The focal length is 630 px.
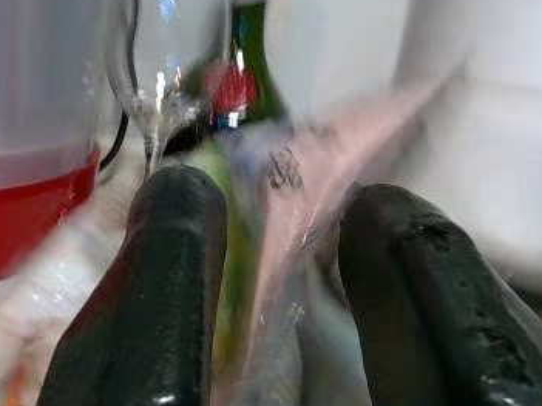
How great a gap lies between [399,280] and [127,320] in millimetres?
33

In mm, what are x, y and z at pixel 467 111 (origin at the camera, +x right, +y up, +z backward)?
(107, 51, -344)

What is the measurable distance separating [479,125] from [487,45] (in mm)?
43

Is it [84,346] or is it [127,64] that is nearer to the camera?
[84,346]

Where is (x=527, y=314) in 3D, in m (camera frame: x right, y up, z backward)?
(0.028, -0.012, -0.072)

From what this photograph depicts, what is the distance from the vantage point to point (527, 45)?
1.054ft

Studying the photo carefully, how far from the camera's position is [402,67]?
1.305 ft

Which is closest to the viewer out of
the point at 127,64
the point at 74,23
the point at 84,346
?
the point at 84,346

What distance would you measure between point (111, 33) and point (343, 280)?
0.334m

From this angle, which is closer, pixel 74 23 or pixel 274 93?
pixel 74 23

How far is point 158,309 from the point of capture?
0.216 feet

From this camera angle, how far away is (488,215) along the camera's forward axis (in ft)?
1.120

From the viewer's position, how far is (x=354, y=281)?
9.4 centimetres

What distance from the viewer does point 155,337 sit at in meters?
0.063

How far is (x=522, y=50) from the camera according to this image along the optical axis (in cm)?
32.2

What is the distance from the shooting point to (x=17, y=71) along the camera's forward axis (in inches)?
12.22

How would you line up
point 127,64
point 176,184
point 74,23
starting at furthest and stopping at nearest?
point 127,64 > point 74,23 > point 176,184

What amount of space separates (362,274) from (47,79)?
0.922 feet

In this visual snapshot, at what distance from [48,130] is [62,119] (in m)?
0.012

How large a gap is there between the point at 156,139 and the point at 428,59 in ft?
0.576

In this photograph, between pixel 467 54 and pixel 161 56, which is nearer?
pixel 467 54

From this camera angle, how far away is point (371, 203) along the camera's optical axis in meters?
0.093

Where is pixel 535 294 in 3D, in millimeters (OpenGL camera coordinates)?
(147, -50, -363)
